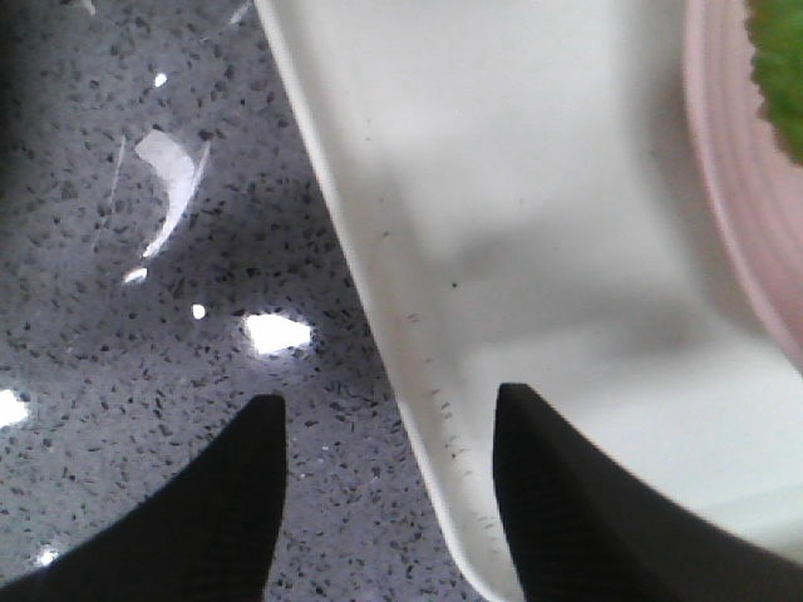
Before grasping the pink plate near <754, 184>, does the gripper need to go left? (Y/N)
N
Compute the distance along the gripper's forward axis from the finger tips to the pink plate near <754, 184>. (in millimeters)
29
